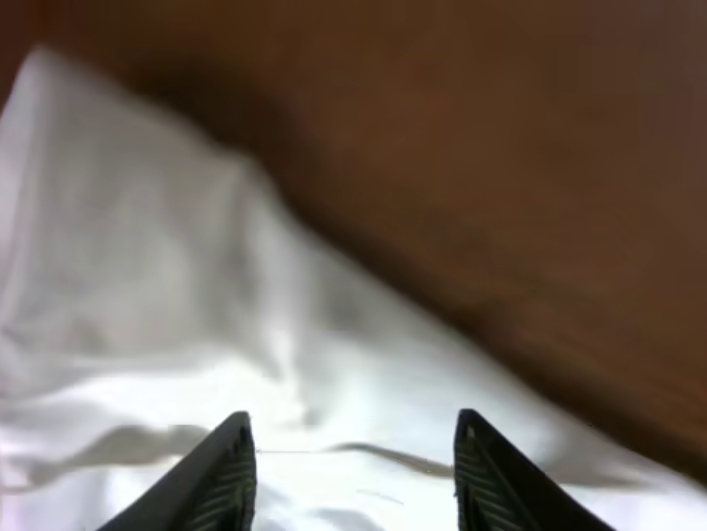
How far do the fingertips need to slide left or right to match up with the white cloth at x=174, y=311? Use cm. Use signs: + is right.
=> -4.8
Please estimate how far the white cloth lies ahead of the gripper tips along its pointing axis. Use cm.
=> 3.7
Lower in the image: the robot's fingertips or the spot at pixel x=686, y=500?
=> the spot at pixel x=686, y=500
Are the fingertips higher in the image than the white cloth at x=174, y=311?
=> no
